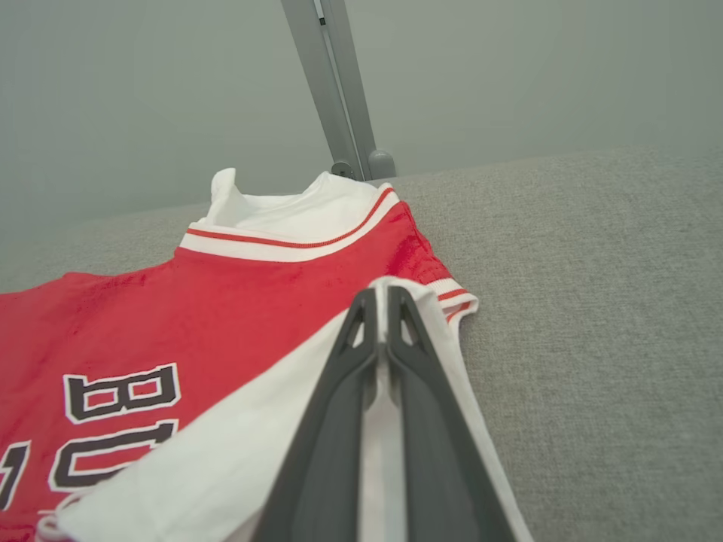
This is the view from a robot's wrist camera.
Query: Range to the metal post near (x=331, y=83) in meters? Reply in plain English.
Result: About 0.454 m from the camera.
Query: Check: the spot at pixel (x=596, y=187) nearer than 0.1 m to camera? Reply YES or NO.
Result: NO
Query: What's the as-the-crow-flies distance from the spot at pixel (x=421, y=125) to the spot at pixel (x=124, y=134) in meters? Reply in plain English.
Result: Around 0.426 m, point to point.
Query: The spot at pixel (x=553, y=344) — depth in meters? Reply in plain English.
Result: Its depth is about 0.156 m.
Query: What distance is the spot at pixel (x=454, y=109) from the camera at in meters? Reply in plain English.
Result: 0.457 m, roughly.
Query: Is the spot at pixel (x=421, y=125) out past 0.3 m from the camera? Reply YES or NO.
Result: YES
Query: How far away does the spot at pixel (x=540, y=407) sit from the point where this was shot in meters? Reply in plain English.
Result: Close to 0.140 m.
